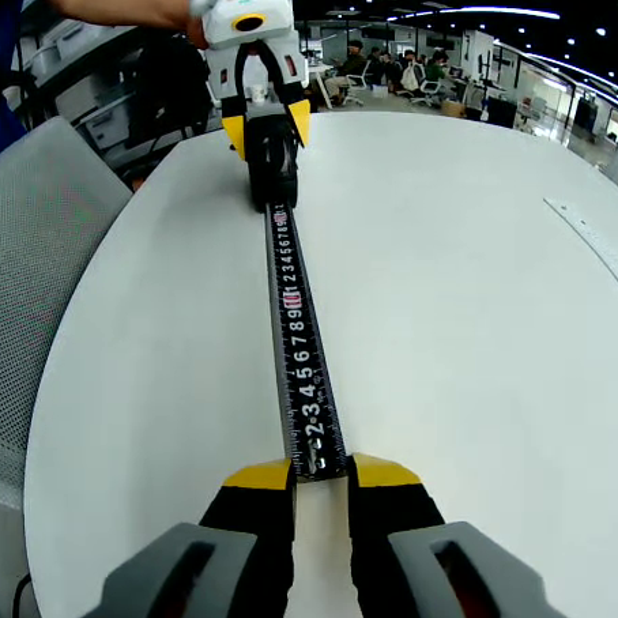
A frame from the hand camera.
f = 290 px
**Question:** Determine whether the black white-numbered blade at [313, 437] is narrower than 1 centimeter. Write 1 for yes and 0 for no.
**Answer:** 0

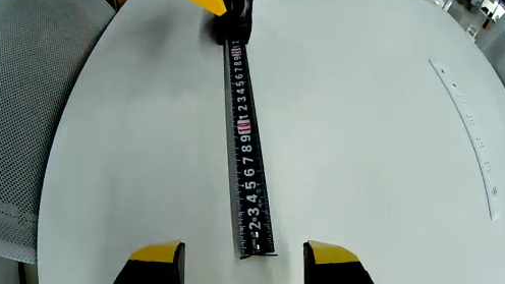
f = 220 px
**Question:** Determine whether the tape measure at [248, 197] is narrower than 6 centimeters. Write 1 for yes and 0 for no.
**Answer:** 1

